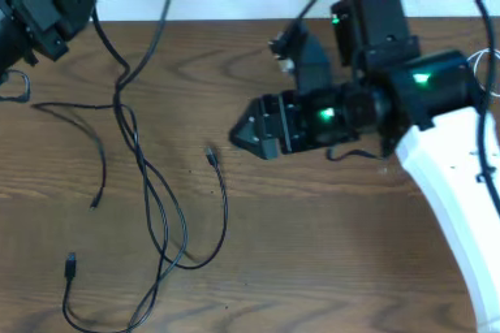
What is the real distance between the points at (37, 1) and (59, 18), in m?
0.032
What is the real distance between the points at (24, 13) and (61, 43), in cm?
2.9
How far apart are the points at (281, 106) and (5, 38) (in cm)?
31.7
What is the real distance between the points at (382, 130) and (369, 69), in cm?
6.0
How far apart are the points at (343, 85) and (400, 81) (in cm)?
11.8
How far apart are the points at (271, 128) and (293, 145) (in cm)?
3.1
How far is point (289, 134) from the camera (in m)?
0.617
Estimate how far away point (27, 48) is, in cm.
40.3
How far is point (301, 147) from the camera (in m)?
0.627
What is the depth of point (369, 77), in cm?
51.0
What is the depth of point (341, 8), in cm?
54.8
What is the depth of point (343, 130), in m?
0.598
